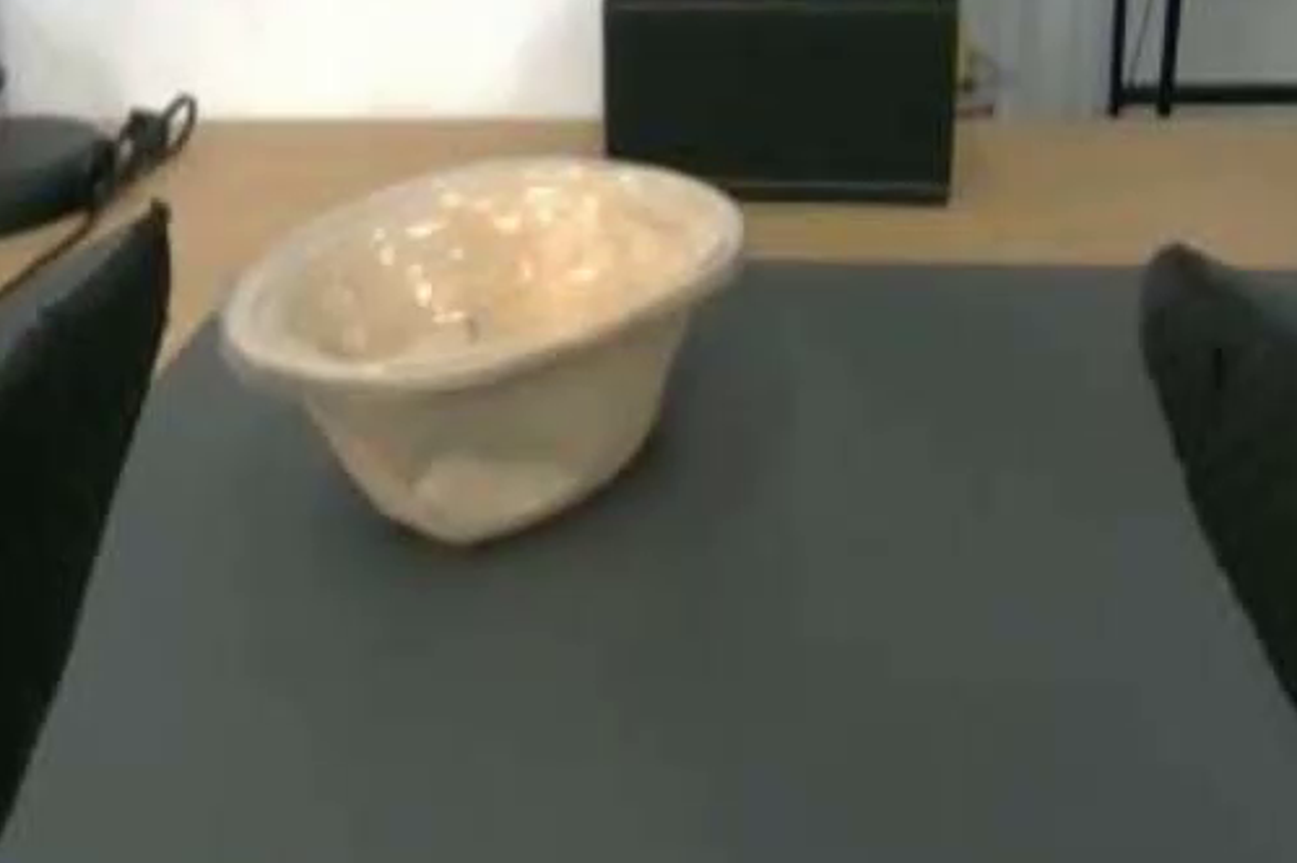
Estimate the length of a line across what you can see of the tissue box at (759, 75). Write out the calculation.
Real size: about 19.9 cm
Edges: (604, 75), (955, 75)
Size in pixels = 955 - 604 = 351 px
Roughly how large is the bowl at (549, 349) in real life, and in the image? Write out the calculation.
Real size: about 13.9 cm
Edges: (388, 188), (640, 440)
Size in pixels = sqrt((640 - 388)^2 + (440 - 188)^2) = 356 px
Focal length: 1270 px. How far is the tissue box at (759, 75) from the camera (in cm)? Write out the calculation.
Distance from the camera = focal length * real size / size in pixels = 1270 * 19.9 / 351 = 72.0 cm
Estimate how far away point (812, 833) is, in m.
0.353
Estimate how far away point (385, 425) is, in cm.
42.5
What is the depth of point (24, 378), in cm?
10.4
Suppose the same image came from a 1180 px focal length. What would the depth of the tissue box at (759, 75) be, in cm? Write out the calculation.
Distance from the camera = focal length * real size / size in pixels = 1180 * 19.9 / 351 = 66.9 cm
